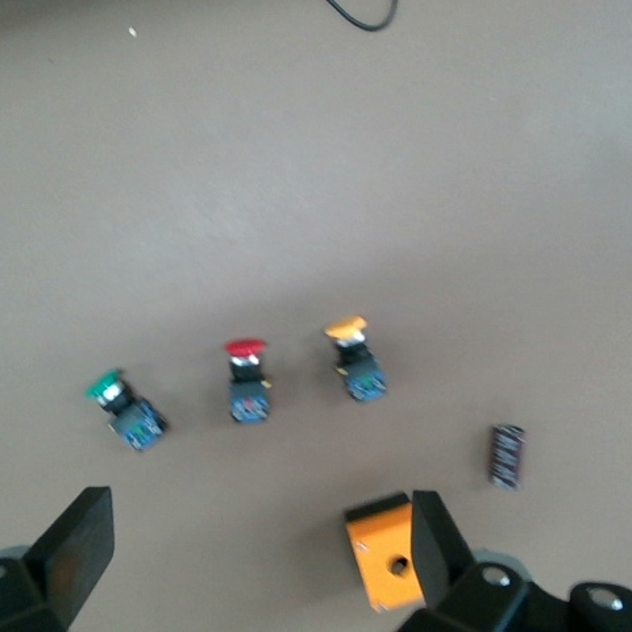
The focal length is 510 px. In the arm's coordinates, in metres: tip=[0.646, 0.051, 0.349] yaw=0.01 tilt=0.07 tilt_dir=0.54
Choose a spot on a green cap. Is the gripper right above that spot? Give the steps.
Green cap: pixel (111, 375)
Where the gripper would land: (265, 349)
Error right in the picture ≈ -0.150 m
Error up in the picture ≈ -0.020 m
Picture right, in the arm's axes = (cos(yaw), sin(yaw)) = (cos(0.01), sin(0.01)) = (1.000, 0.010)
Picture up, in the arm's axes = (-sin(yaw), cos(yaw)) = (-0.010, 1.000)
Move = error right × picture right + error up × picture up = -0.150 × (1.000, 0.010) + (-0.020) × (-0.010, 1.000) = (-0.150, -0.022) m
Target = tip + move = (0.646, 0.051) + (-0.150, -0.022) = (0.496, 0.029) m
Distance to move = √((-0.150)² + (-0.022)²) = 0.152 m
Lined up (within 0.02 m)? 0.152 ≥ 0.02, so no
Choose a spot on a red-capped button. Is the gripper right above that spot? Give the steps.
Red-capped button: pixel (242, 348)
Where the gripper would land: (265, 349)
Error right in the picture ≈ -0.021 m
Error up in the picture ≈ 0.004 m
Picture right, in the arm's axes = (cos(yaw), sin(yaw)) = (cos(0.01), sin(0.01)) = (1.000, 0.010)
Picture up, in the arm's axes = (-sin(yaw), cos(yaw)) = (-0.010, 1.000)
Move = error right × picture right + error up × picture up = -0.021 × (1.000, 0.010) + 0.004 × (-0.010, 1.000) = (-0.021, 0.004) m
Target = tip + move = (0.646, 0.051) + (-0.021, 0.004) = (0.625, 0.055) m
Distance to move = √((-0.021)² + 0.004²) = 0.021 m
Lined up (within 0.02 m)? 0.021 ≥ 0.02, so no
